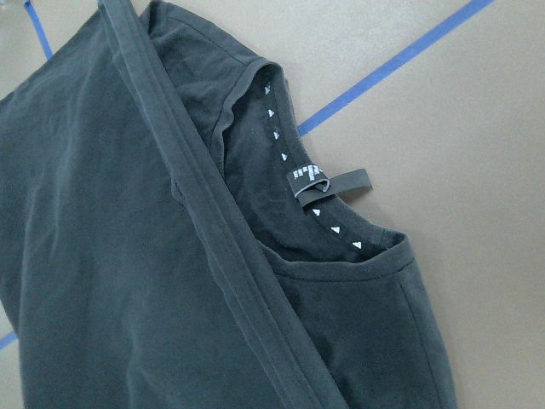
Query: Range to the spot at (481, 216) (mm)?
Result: 268 mm.
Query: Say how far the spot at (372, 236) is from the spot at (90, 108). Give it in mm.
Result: 313 mm.
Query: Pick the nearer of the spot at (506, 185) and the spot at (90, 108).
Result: The spot at (506, 185).
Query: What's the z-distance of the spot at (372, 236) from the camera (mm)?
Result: 283 mm.
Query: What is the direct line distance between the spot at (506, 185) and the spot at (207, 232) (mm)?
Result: 224 mm.
